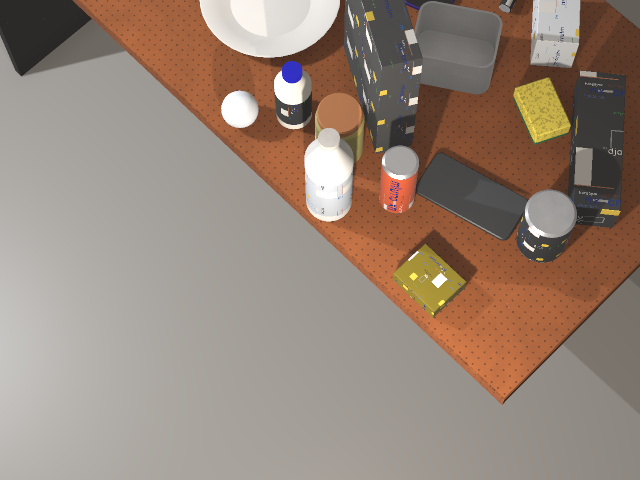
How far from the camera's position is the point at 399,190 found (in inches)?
81.32

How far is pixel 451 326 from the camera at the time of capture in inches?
82.09

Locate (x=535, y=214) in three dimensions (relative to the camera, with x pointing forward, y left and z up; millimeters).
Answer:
(2030, -305, 36)

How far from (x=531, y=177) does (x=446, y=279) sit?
22.3 centimetres

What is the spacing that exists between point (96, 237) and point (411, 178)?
1058 millimetres

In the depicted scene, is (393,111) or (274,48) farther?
(274,48)

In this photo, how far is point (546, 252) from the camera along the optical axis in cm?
207.5

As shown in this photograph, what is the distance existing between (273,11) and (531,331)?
0.654 m

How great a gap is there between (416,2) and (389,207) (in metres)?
0.361

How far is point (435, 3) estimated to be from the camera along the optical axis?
85.99 inches

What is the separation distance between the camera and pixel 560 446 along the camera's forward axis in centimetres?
275.2

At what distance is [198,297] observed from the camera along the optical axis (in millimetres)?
2867

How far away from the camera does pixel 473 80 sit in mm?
2182

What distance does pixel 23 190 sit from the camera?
2.954 meters

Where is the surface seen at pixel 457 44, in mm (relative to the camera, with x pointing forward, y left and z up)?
(2251, -216, 307)

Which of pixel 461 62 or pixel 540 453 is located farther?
pixel 540 453

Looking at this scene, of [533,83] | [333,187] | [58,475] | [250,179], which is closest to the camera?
[333,187]
